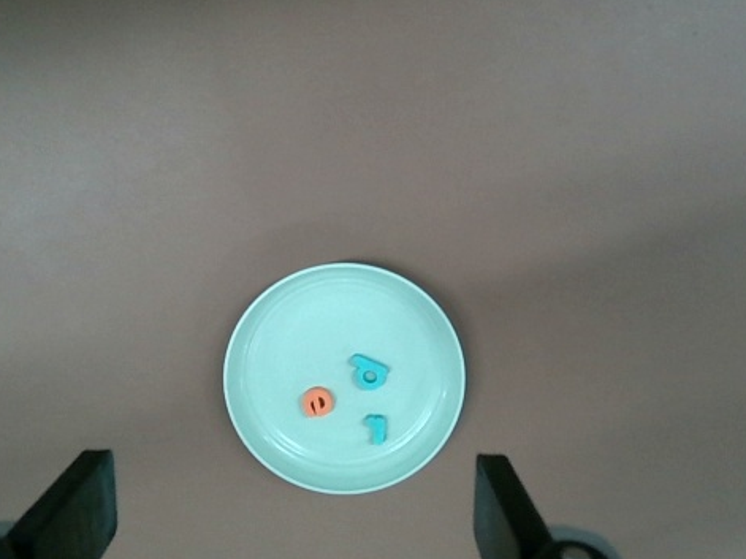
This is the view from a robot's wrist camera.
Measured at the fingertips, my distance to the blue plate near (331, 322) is 0.353m.
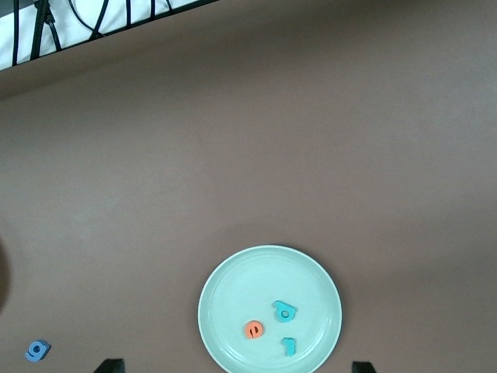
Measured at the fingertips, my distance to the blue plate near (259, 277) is 0.387m.
